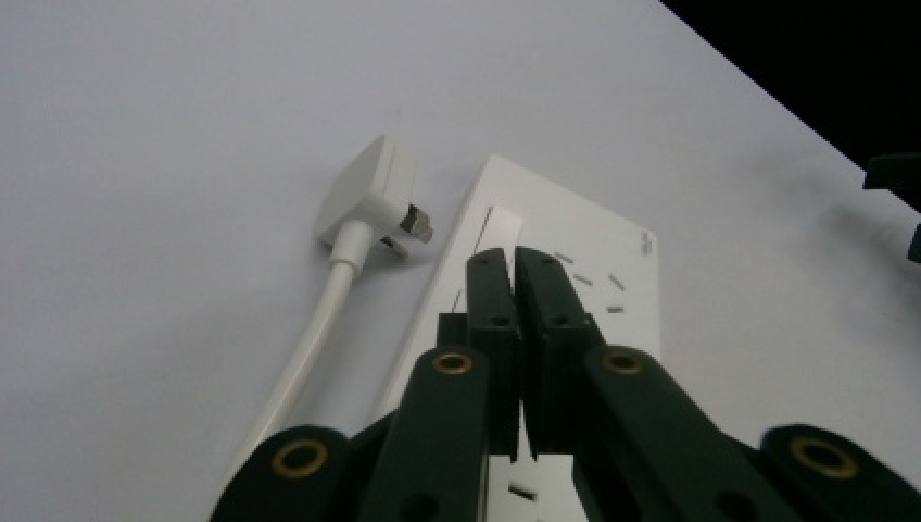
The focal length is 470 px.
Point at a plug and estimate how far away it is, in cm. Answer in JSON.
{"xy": [370, 209], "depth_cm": 15.3}
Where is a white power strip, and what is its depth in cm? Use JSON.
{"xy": [522, 212], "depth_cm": 18.7}
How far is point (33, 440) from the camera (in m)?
0.11
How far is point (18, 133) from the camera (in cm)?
15.9
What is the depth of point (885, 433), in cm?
22.0
